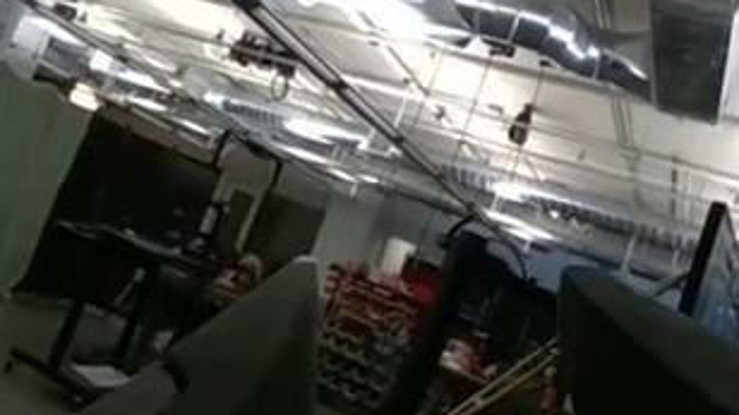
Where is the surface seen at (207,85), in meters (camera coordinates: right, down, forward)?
(-1.103, -0.836, 5.246)

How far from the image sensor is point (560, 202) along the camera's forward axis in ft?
16.203

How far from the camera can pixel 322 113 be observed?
16.826 feet

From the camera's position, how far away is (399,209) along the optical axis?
4933 mm

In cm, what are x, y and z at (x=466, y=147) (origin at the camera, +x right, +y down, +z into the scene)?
(64.0, -40.3, 513.4)

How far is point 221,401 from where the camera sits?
6.7 cm

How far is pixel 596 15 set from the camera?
357.6cm

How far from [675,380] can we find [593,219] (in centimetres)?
506.8

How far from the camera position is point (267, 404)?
72 millimetres

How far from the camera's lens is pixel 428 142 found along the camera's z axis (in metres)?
5.188

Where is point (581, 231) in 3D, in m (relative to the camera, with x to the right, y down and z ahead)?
(1.345, 0.146, 4.945)

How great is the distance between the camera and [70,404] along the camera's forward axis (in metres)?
3.555

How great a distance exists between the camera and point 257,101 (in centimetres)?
517.1
